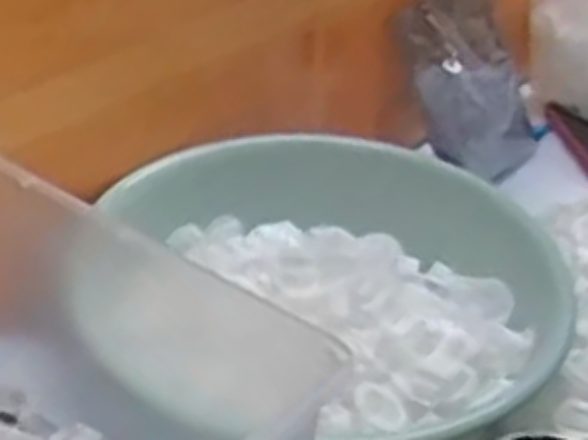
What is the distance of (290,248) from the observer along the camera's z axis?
78.0 cm

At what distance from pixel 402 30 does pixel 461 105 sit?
92 mm

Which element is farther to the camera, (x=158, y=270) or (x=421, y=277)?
(x=421, y=277)

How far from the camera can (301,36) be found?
1.027m

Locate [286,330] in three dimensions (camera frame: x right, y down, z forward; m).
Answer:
(-0.004, 0.052, 0.598)

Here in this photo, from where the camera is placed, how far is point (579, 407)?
793 millimetres

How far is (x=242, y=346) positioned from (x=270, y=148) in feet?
0.806

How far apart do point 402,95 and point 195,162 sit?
8.89 inches

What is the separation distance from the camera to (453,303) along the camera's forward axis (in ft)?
2.712

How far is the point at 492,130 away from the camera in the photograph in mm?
1049

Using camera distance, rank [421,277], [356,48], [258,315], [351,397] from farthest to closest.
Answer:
[356,48] > [421,277] > [351,397] > [258,315]

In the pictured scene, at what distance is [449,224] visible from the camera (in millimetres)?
846

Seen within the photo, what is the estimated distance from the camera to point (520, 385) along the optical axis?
0.741m

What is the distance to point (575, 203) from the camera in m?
1.009

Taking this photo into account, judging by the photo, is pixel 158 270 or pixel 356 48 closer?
pixel 158 270

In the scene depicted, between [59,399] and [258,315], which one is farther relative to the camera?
[59,399]

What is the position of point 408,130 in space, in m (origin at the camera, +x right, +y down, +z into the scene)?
(0.094, -0.074, 1.053)

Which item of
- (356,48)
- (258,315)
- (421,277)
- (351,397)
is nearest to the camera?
(258,315)

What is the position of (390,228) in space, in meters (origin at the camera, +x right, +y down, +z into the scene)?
(0.066, 0.006, 0.878)

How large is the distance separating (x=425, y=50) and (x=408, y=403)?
0.366 metres

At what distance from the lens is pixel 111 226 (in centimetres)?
63.5

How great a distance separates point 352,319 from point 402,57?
299 mm

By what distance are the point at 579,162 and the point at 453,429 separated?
0.454 meters
